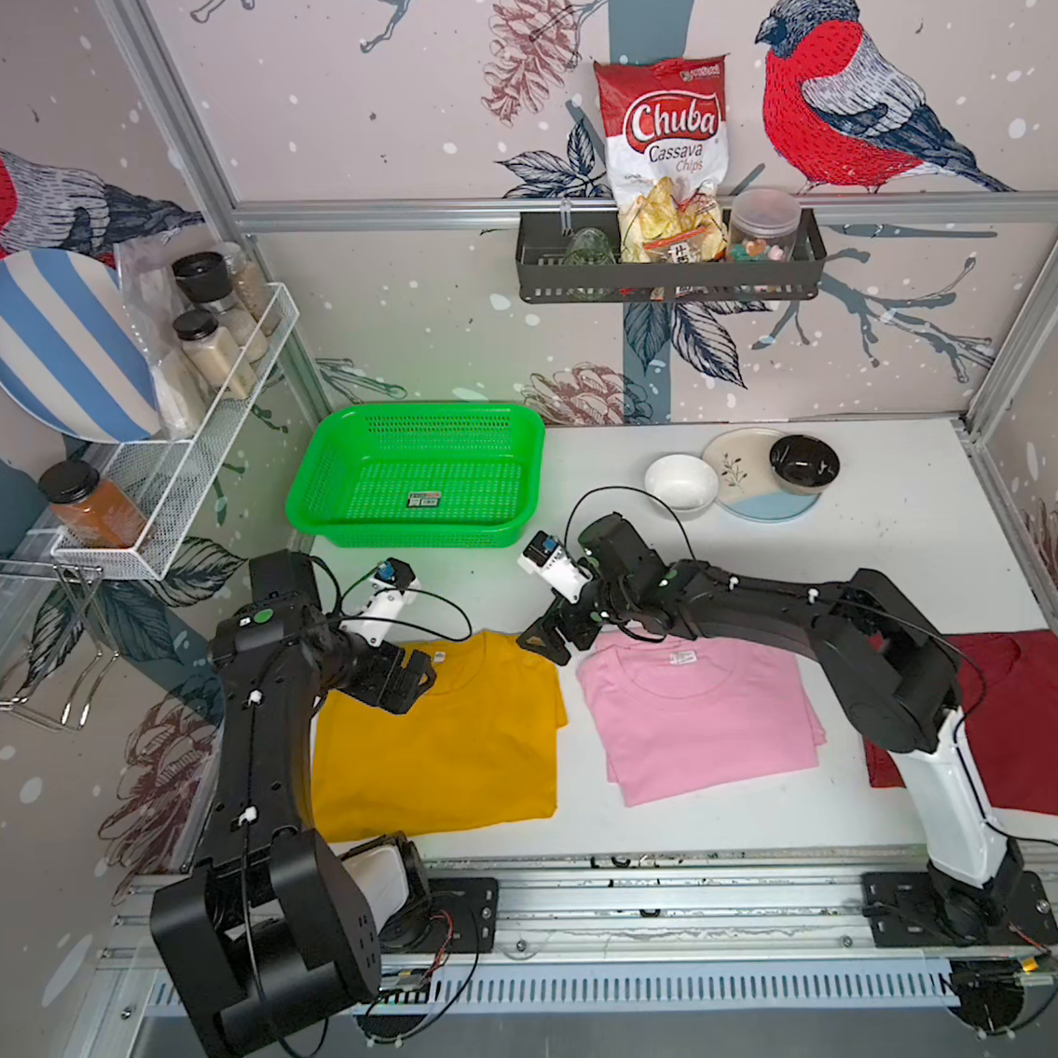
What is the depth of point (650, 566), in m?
0.773
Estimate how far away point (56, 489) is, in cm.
61.0
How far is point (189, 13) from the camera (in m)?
0.779
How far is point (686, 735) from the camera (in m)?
0.871
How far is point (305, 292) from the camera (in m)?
1.067
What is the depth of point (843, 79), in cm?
85.4
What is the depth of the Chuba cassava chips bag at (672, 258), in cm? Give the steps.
Real span ≈ 14.6 cm
Edge pixels: (620, 263), (725, 254)
Span in pixels = √((725 − 620)² + (263 − 254)²) = 105 px
Focal length ≈ 680 px
Distance from the camera = focal length × real span / span in pixels = 680 × 14.6 / 105 = 94.6 cm
